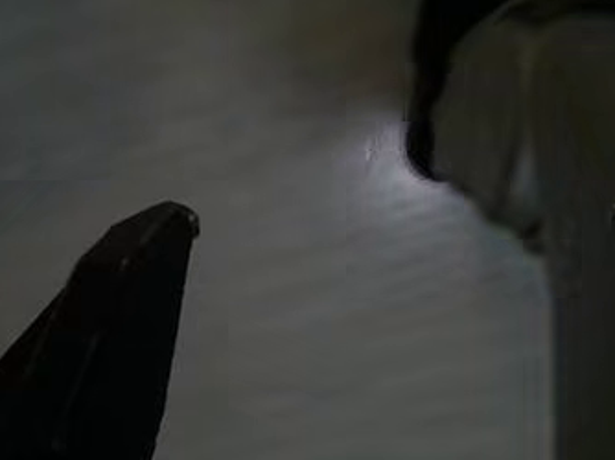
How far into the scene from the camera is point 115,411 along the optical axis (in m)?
0.08

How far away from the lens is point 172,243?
10.5 centimetres

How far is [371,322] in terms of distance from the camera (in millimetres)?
672

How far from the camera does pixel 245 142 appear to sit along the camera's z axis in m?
0.63

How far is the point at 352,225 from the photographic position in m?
0.65

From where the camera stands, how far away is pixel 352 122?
2.038 ft

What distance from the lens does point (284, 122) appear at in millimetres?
626

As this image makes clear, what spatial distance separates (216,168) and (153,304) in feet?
1.81

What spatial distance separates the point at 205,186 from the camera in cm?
64.6

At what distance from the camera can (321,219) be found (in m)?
0.65

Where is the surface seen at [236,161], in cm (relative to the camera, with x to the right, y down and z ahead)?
(-5.9, -5.9, 63.8)

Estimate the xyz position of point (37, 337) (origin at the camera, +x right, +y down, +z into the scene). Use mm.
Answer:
(-28, 11, 81)

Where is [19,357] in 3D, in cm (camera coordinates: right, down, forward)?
(-2.9, 1.3, 7.9)
